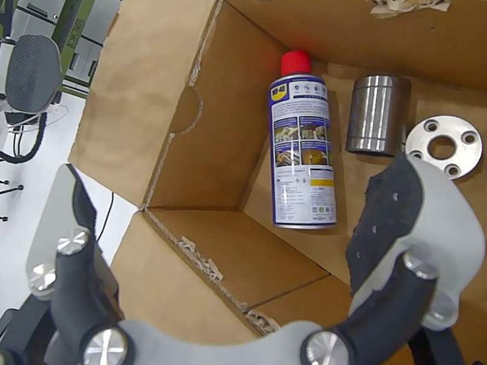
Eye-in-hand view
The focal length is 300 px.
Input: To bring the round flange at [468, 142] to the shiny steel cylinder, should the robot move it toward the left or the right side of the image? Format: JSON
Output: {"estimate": "left"}
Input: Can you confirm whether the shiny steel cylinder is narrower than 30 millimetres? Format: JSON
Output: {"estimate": false}
